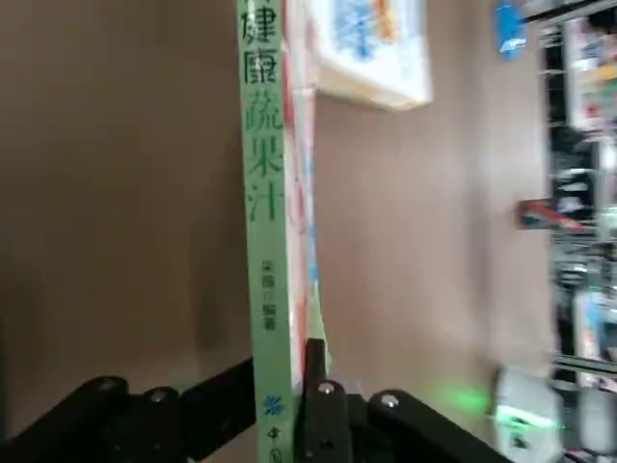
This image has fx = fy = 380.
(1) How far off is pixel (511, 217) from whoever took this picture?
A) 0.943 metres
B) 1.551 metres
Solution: A
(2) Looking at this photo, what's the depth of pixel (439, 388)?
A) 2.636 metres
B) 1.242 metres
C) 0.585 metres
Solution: C
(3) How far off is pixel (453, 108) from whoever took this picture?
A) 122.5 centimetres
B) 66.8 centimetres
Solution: B
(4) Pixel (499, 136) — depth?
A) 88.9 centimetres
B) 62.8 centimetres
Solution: A
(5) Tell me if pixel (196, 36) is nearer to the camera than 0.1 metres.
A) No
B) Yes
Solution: A
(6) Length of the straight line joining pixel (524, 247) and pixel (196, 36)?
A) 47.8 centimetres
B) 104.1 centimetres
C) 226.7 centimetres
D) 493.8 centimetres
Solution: B
